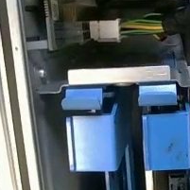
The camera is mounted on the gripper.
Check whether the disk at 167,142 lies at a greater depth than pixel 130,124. Nope
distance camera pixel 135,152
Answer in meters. 0.218 m
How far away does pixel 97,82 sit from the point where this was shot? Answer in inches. 6.5 in
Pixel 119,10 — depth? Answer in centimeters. 25.9 cm
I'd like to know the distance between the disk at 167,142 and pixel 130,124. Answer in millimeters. 44 mm
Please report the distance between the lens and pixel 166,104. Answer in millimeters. 158 mm
